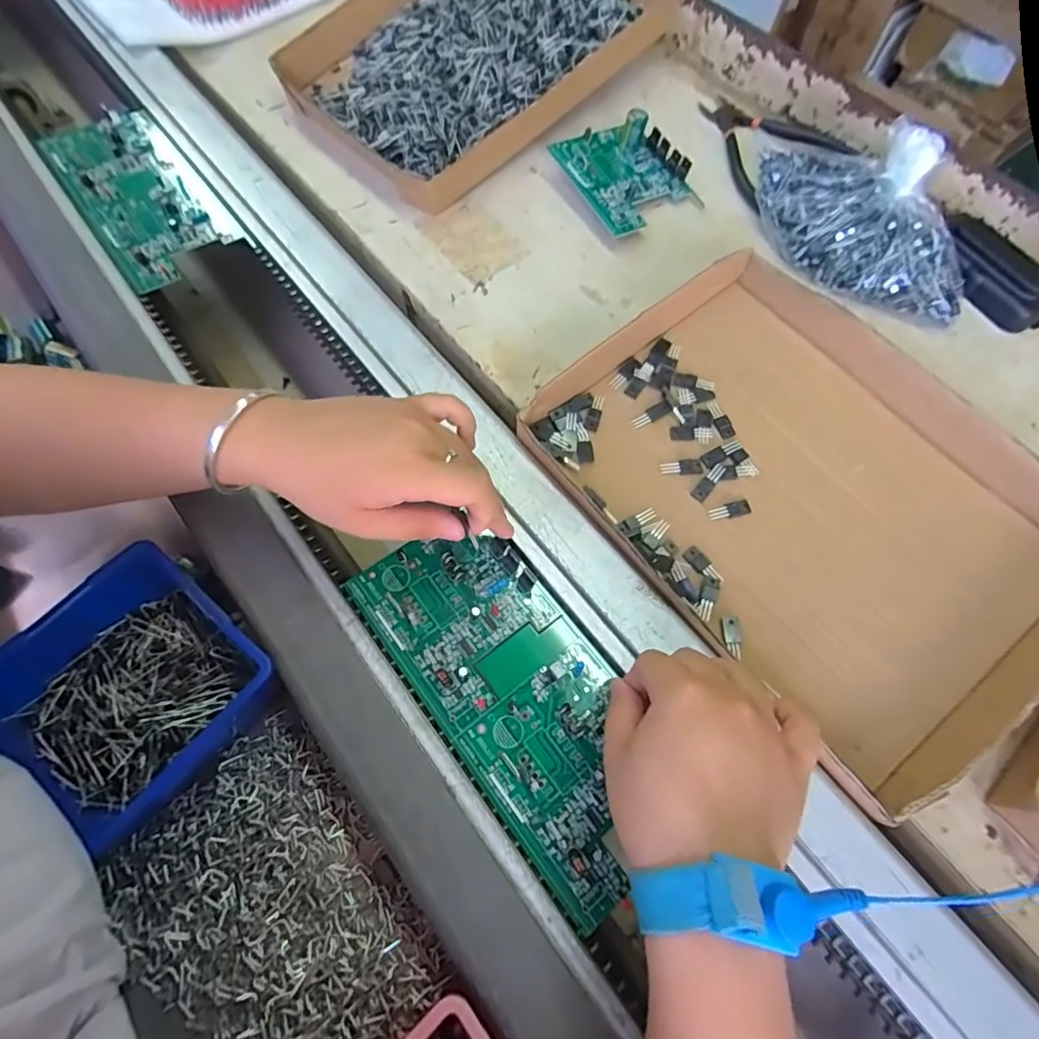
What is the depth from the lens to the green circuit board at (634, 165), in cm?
45.8
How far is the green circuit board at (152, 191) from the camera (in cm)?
45.3
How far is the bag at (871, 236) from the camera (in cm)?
40.8
